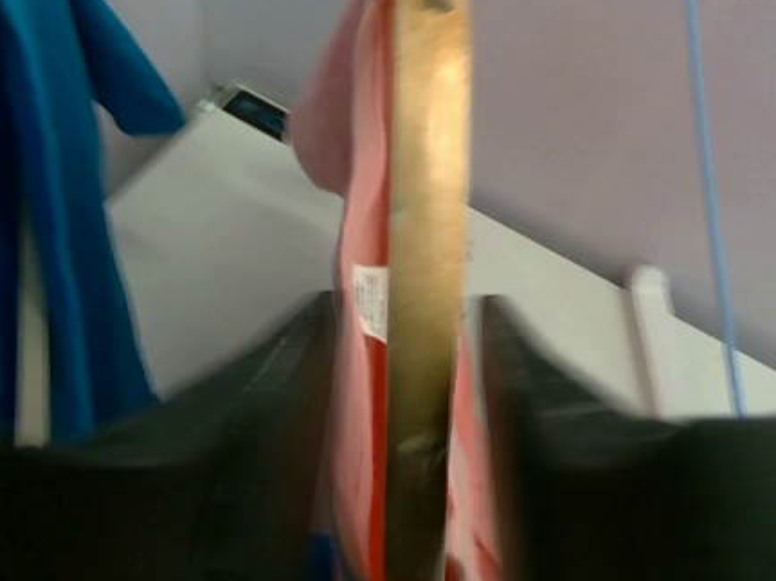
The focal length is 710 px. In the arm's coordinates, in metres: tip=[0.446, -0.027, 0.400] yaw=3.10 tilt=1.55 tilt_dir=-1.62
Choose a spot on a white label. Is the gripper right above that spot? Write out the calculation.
White label: at (369, 279)
Spot straight below the gripper: (405, 307)
Error right in the image ≈ -0.011 m
Error up in the image ≈ -0.009 m, after correcting for the viewing angle (in raw pixels, the point is above the landing spot)
Image right, in the arm's axes = (cos(yaw), sin(yaw)) = (cos(3.10), sin(3.10)) = (-0.999, 0.042)
Image up, in the arm's axes = (-sin(yaw), cos(yaw)) = (-0.042, -0.999)
Move = error right × image right + error up × image up = -0.011 × (-0.999, 0.042) + (-0.009) × (-0.042, -0.999) = (0.011, 0.009) m
New position = tip + move = (0.446, -0.027) + (0.011, 0.009) = (0.457, -0.018) m
Length of the move = √(0.011² + 0.009²) = 0.014 m
Lined up (within 0.02 m)? 0.014 < 0.02, so yes
